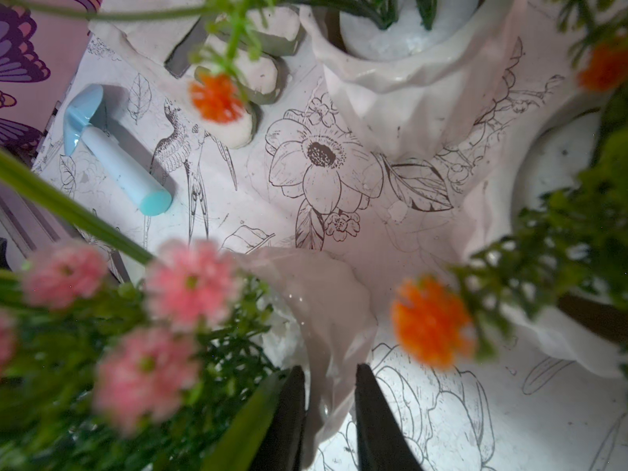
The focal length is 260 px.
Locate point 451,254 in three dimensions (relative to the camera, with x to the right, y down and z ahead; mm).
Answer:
(81, 10, 150)

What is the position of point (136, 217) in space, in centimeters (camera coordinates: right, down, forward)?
(-16.5, -1.6, 25.8)

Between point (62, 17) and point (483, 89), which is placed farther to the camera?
point (62, 17)

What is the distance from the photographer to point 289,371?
0.300 feet

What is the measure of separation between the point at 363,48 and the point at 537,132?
7.6 centimetres

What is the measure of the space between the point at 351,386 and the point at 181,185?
21.2cm

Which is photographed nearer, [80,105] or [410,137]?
[410,137]

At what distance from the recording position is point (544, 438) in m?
0.13

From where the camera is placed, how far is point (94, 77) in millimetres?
305

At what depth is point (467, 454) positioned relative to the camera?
13.9 cm

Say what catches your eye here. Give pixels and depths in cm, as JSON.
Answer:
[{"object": "light blue tube", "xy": [119, 150], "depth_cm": 24.4}]

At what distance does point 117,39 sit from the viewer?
28.1cm

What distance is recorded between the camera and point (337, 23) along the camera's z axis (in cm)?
11.7

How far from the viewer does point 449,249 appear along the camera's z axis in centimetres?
15.1

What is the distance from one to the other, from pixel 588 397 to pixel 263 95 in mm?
256

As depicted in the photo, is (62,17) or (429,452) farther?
(62,17)

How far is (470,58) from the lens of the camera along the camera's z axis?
0.301 ft

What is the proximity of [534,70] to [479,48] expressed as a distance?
0.09 meters
